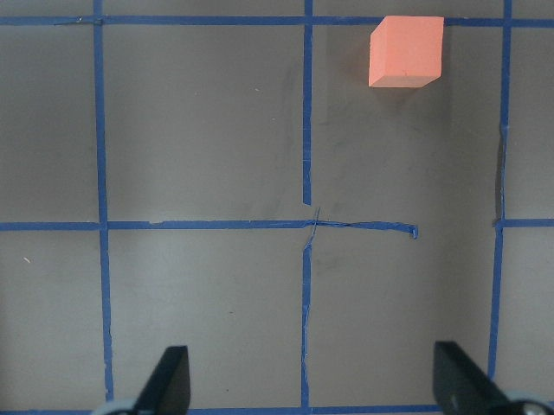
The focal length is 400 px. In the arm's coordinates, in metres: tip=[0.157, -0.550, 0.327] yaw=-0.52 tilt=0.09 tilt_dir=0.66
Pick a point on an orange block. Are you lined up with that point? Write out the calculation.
Orange block: pixel (407, 42)
Spot straight below the gripper: (282, 250)
Offset right in the image ≈ 0.131 m
Offset up in the image ≈ 0.222 m
Image right, in the arm's axes = (cos(yaw), sin(yaw)) = (cos(-0.52), sin(-0.52)) = (0.868, -0.497)
Image up, in the arm's axes = (-sin(yaw), cos(yaw)) = (0.497, 0.868)
Move = offset right · image right + offset up · image up = 0.131 · (0.868, -0.497) + 0.222 · (0.497, 0.868) = (0.224, 0.128) m
New position = tip + move = (0.157, -0.550) + (0.224, 0.128) = (0.381, -0.422) m
Length of the move = √(0.224² + 0.128²) = 0.258 m
Lined up (within 0.02 m)? 0.258 ≥ 0.02, so no
